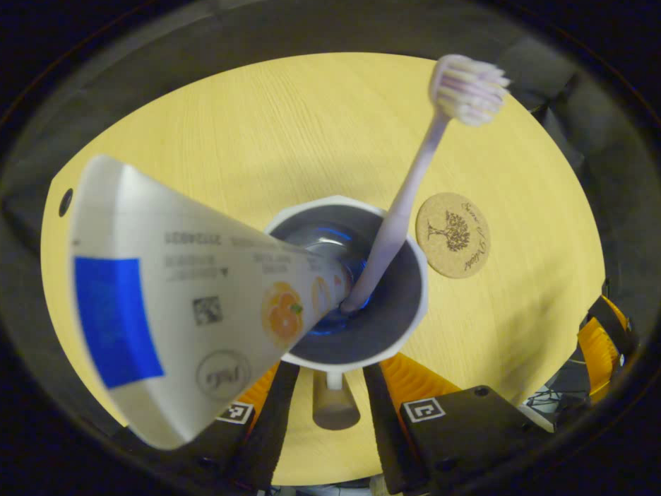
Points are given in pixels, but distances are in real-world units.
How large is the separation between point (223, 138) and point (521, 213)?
44.0 cm

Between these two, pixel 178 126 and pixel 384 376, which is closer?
pixel 384 376

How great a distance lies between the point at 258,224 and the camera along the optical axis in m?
0.219

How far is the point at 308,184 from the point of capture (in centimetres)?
23.2

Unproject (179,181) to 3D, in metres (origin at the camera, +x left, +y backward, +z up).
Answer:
(0.185, -0.222, 0.093)

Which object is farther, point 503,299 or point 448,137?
point 448,137

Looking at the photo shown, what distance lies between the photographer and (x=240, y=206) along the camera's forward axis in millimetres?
221

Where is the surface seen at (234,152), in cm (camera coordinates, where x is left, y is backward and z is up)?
(11.7, -23.4, 13.2)

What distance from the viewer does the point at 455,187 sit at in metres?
0.241

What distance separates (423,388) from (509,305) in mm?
237

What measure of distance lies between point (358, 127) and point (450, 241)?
196mm

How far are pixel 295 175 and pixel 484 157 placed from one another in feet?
0.931

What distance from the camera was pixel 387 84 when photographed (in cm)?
28.1

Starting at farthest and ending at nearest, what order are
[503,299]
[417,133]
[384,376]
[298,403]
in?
[417,133] > [503,299] > [298,403] > [384,376]

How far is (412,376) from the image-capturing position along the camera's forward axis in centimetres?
9.3

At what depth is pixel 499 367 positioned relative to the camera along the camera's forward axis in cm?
20.0

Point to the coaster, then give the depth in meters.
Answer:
(453, 234), 0.226 meters

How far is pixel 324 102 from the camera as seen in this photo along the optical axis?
0.852ft
